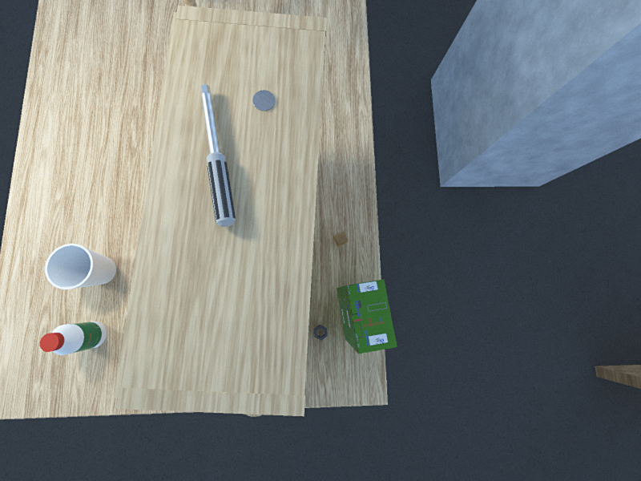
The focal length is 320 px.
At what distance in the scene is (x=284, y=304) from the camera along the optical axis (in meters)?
0.29

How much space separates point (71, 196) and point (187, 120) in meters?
0.54

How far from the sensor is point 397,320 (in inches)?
56.03

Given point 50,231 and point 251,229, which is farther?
point 50,231

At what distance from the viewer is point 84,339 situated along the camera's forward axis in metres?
0.57

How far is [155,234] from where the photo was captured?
11.73 inches

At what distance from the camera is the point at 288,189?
0.31 m

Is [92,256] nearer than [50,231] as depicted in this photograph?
Yes

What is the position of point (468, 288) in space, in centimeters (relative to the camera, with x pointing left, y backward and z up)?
(-67.6, -146.2, -21.8)

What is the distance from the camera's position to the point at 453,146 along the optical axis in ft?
4.60

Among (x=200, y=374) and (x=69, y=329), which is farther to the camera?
(x=69, y=329)

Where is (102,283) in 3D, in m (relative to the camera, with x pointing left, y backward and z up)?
(0.433, -0.636, -0.085)

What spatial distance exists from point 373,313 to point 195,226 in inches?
12.08

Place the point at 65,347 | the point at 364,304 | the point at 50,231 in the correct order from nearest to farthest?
the point at 364,304 < the point at 65,347 < the point at 50,231

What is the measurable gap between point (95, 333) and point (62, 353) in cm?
6.1

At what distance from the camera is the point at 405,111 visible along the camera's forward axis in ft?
5.26

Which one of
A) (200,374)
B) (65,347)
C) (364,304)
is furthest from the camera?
(65,347)

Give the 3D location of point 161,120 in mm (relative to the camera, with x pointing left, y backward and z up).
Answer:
(158, -318, 119)

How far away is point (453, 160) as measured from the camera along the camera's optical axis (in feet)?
4.60

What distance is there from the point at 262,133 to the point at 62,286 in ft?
1.64

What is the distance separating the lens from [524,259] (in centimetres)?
149.8

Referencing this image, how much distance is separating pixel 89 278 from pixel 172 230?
1.277 feet

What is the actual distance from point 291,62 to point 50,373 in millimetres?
717
